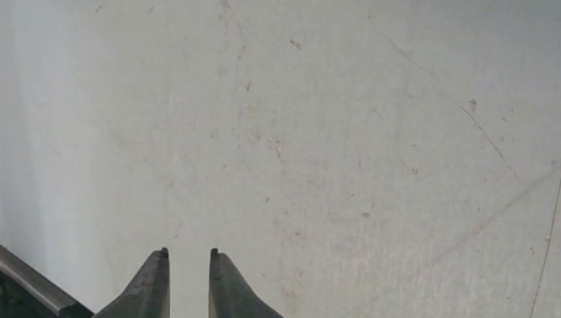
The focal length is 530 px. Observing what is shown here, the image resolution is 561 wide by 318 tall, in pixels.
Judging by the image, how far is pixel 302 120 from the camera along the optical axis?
276 mm

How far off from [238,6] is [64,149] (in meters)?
0.231

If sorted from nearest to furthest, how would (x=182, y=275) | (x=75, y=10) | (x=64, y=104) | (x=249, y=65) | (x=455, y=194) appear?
1. (x=455, y=194)
2. (x=249, y=65)
3. (x=182, y=275)
4. (x=75, y=10)
5. (x=64, y=104)

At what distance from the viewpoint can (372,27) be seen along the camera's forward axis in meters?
0.244

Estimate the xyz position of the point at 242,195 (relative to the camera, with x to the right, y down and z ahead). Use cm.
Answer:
(-2.3, 2.1, 31.0)

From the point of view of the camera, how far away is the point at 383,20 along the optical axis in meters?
0.240

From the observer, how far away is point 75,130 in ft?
1.375

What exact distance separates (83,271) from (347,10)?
0.334m

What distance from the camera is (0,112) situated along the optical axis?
50.9 centimetres

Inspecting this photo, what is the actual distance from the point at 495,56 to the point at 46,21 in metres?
0.348

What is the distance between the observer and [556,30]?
202 mm

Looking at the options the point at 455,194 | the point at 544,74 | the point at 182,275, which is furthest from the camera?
the point at 182,275

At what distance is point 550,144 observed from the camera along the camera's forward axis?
209 mm

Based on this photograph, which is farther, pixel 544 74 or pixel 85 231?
pixel 85 231

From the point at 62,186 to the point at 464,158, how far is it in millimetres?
348

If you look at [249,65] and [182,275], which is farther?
[182,275]

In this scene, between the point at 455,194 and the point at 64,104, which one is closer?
the point at 455,194

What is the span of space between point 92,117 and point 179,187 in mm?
108

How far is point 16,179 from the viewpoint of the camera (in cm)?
51.1

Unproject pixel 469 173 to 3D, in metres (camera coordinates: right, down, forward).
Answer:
(0.074, 0.006, 0.228)

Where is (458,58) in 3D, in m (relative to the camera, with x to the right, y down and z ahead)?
(0.068, -0.039, 0.224)

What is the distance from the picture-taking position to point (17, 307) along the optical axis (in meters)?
0.524

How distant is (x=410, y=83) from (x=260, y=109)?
85 millimetres
